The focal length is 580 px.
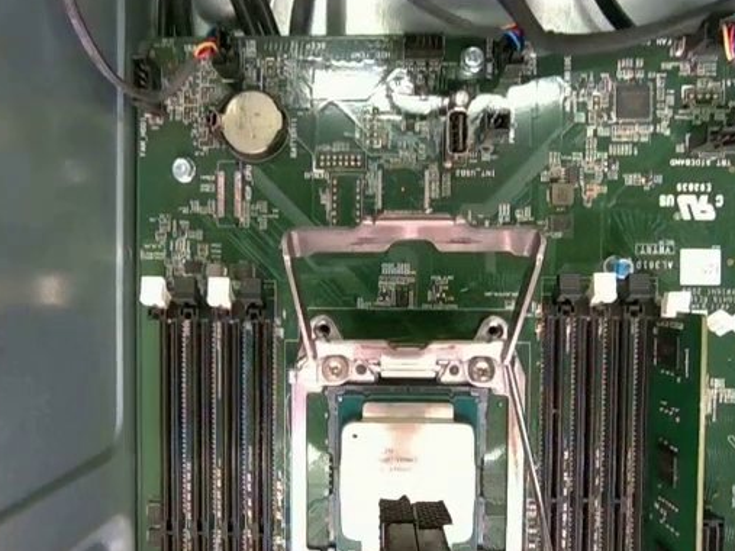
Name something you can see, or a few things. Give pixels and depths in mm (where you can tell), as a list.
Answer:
- cover (415,229)
- cpu (406,454): 178 mm

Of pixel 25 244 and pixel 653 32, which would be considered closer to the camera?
pixel 25 244

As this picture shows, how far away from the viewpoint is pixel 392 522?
14.1 centimetres

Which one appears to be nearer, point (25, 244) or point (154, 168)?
point (25, 244)

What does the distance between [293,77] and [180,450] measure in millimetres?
128

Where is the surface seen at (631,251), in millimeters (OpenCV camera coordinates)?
(85, -8, 184)

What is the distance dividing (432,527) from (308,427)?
61 millimetres

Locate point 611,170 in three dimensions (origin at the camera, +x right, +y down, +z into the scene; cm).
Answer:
(7.9, -3.4, 18.5)

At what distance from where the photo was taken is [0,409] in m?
0.13

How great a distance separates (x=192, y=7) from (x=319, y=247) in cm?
10.3

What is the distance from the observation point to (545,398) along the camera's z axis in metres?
0.18

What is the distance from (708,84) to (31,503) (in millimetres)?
230

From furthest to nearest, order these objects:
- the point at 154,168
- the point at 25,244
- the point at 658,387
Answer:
the point at 154,168 → the point at 658,387 → the point at 25,244

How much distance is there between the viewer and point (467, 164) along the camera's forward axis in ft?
0.61

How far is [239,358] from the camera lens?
0.19 m

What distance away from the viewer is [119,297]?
0.607 ft

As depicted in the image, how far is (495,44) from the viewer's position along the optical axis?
18.4 centimetres

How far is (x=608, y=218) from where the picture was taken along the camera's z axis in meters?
0.18
